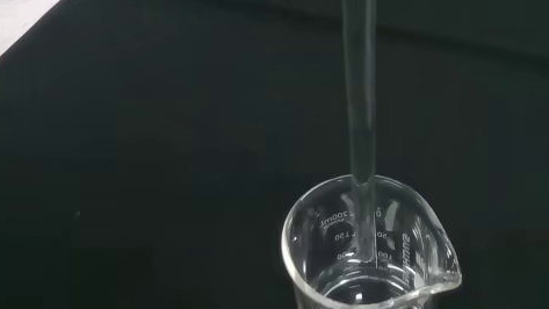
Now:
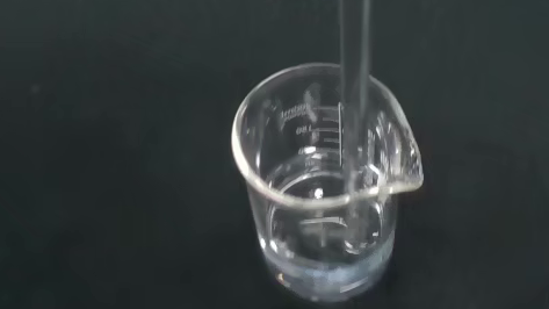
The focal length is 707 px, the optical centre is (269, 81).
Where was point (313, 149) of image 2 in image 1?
[352, 253]
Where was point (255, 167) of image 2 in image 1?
[303, 273]
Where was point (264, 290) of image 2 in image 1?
out of view
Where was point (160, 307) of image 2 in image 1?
out of view
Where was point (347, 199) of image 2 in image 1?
[392, 302]
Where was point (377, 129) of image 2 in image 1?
[414, 231]
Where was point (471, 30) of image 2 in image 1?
[484, 132]
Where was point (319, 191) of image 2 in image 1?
[359, 295]
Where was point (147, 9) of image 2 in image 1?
[179, 128]
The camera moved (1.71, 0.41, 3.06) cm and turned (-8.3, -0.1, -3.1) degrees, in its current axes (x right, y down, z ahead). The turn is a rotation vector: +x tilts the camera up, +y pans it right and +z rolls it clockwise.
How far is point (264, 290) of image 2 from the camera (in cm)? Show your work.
Match in image 1: out of view, so can't triangulate
Estimated depth ≈ 33.0 cm
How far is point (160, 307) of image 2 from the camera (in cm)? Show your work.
Match in image 1: out of view, so can't triangulate
Estimated depth ≈ 33.0 cm
